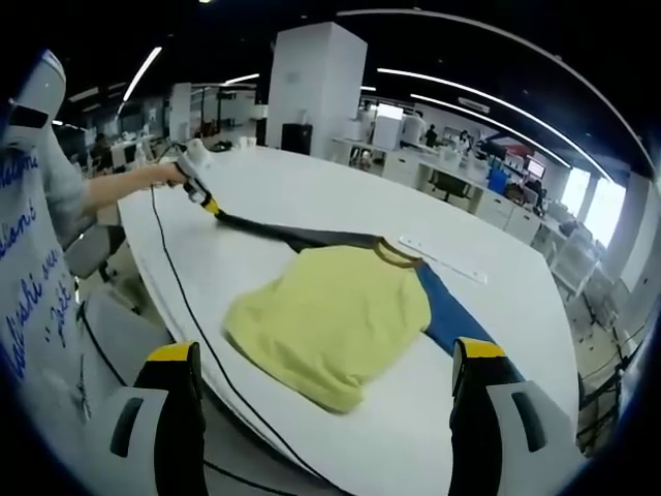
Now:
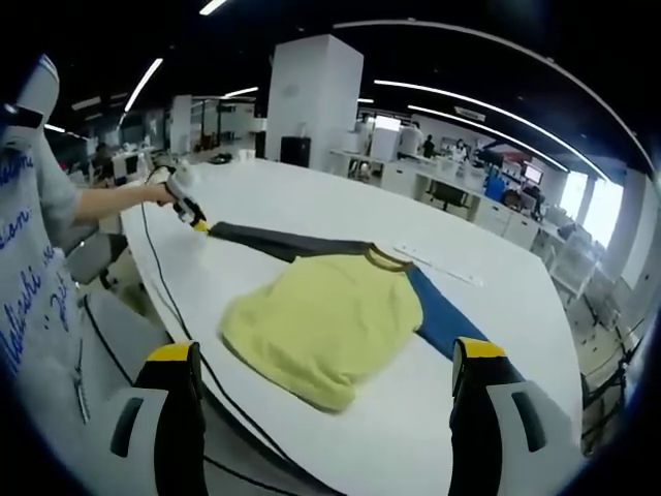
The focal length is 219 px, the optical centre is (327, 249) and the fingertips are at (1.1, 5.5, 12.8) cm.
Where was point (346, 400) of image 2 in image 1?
[352, 401]
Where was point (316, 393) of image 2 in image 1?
[324, 393]
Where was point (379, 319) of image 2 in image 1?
[386, 318]
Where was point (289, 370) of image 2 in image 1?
[297, 370]
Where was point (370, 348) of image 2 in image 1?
[376, 348]
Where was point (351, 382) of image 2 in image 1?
[359, 384]
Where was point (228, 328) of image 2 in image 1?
[233, 325]
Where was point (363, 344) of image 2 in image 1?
[369, 343]
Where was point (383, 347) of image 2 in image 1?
[390, 347]
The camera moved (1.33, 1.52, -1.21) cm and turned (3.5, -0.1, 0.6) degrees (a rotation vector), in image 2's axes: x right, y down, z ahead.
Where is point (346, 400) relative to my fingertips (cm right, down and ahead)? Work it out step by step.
Match in image 1: (352, 401)
Lens distortion: too large to triangulate
Estimated depth ~ 23.4 cm
Right of the camera ~ 2.5 cm
Down from the camera ~ 19.7 cm
Offset = (right, down, depth) - fingertips = (2.5, 19.7, 23.4) - (1.1, 5.5, 12.8) = (1.4, 14.2, 10.6) cm
Between the fingers? no
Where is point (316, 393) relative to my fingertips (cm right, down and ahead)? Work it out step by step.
Match in image 1: (324, 393)
Lens distortion: too large to triangulate
Estimated depth ~ 24.5 cm
Right of the camera ~ -1.4 cm
Down from the camera ~ 19.1 cm
Offset = (right, down, depth) - fingertips = (-1.4, 19.1, 24.5) - (1.1, 5.5, 12.8) = (-2.5, 13.6, 11.7) cm
Between the fingers? no
